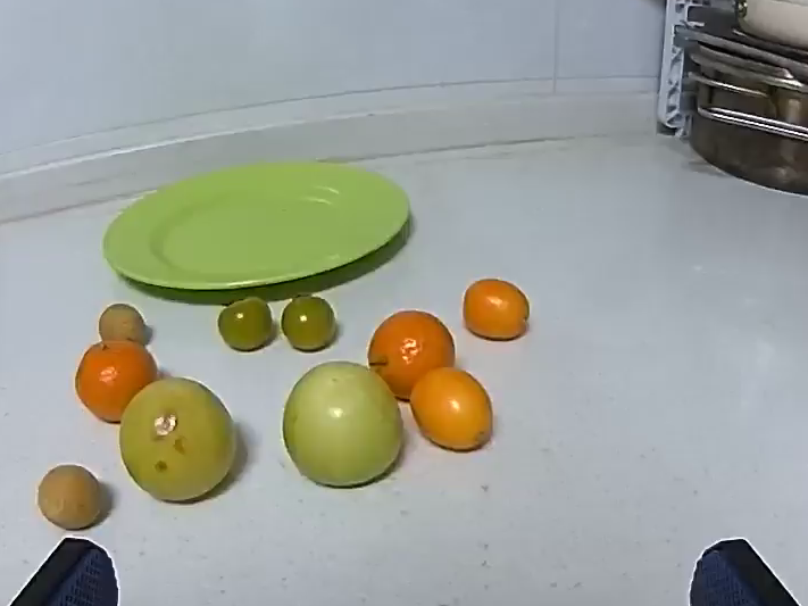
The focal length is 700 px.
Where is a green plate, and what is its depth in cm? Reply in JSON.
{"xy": [257, 223], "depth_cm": 51.3}
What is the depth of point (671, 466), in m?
0.290
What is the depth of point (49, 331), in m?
0.402
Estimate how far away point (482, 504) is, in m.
0.278
